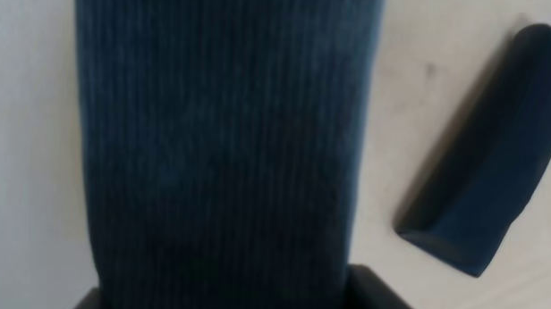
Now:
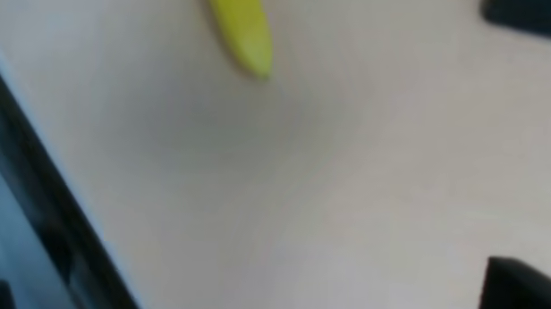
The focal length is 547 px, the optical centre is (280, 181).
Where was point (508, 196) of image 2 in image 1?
out of view
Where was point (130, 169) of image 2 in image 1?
out of view
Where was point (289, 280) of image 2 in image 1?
out of view
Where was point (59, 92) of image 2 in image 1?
out of view
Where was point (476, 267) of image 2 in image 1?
out of view
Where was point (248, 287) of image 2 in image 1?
out of view
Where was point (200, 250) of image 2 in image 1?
out of view
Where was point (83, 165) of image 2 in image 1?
out of view
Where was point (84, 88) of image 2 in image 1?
out of view
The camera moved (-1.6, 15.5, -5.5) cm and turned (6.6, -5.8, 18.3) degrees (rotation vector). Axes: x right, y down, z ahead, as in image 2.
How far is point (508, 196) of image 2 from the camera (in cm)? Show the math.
Same point in image 1: out of view, so can't triangulate
Depth ≈ 37.8 cm
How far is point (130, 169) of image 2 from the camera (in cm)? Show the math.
Same point in image 1: out of view, so can't triangulate
Depth ≈ 35.1 cm
